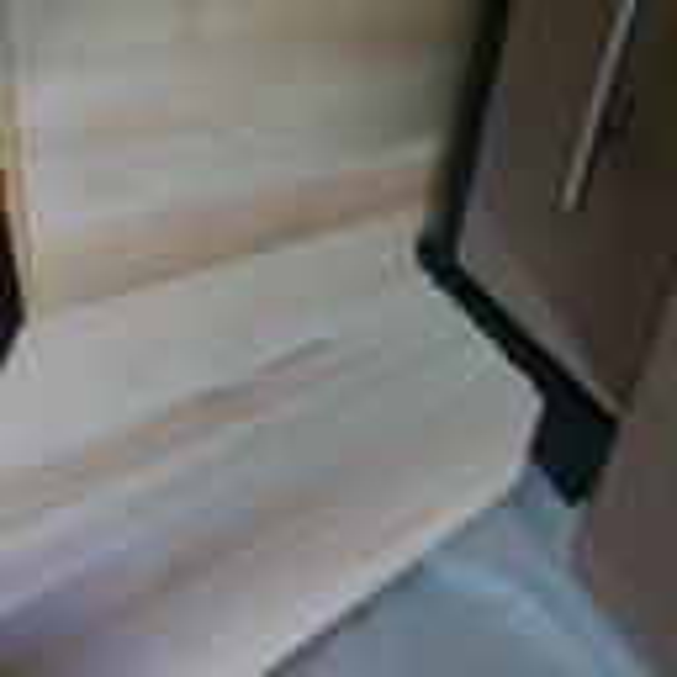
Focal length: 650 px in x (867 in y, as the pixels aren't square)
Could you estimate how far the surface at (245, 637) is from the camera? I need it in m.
Estimated at 0.560 meters.
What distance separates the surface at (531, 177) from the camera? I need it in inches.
Its depth is about 17.6 inches.
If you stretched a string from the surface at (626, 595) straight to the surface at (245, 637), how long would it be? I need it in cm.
My estimate is 33.8 centimeters.
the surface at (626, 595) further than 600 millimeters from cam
No
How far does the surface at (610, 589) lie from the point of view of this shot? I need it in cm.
33.0 centimeters, roughly.
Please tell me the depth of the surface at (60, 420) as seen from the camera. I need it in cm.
Close to 35.7 centimeters.
